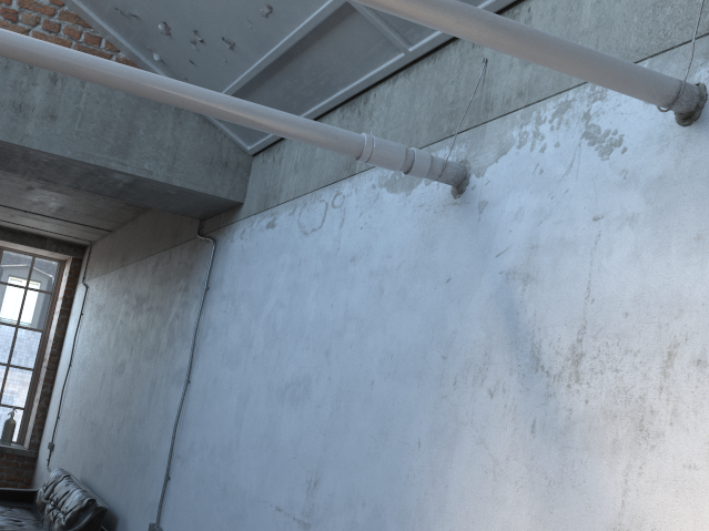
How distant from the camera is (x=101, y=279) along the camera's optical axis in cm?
1231

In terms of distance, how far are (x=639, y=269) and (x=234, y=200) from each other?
4376 millimetres

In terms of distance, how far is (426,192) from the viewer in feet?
13.9

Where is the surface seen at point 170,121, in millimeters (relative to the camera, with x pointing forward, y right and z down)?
(6726, -1274, -998)

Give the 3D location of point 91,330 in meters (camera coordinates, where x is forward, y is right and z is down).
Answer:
(12.09, -3.26, 0.81)

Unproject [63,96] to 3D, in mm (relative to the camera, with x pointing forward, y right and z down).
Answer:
(6445, -1940, -1125)

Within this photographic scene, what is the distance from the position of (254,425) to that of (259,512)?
0.56 metres

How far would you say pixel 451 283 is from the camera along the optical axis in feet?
12.6

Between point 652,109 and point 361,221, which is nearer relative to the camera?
point 652,109

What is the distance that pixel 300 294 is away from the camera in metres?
5.41

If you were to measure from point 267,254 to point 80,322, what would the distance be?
7800mm

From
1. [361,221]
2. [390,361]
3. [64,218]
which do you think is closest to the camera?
[390,361]

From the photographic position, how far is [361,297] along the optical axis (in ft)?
15.2

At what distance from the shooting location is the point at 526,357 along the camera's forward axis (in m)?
3.27

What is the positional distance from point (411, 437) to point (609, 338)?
119 cm

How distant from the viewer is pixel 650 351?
273 centimetres

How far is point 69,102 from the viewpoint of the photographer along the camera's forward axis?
6457mm

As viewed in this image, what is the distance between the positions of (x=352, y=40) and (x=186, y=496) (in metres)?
3.33

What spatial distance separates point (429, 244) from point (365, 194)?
2.80 ft

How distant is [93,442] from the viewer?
33.4 feet

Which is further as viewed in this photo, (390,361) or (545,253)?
(390,361)

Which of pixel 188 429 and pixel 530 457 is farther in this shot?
pixel 188 429

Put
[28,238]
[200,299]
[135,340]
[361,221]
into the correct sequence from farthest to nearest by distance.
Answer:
1. [28,238]
2. [135,340]
3. [200,299]
4. [361,221]
